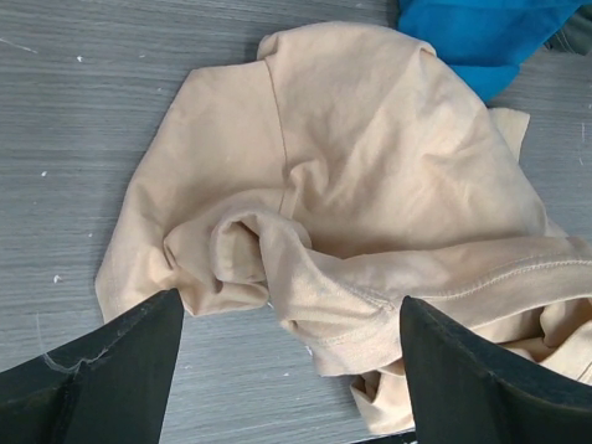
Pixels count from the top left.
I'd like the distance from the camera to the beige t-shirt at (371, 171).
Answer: Looks like 30.1 centimetres.
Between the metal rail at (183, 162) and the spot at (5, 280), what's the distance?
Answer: There isn't a metal rail in this view.
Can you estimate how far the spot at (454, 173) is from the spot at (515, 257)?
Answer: It comes to 6.5 centimetres.
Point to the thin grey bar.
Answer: I can't answer that: there isn't a thin grey bar in the photo.
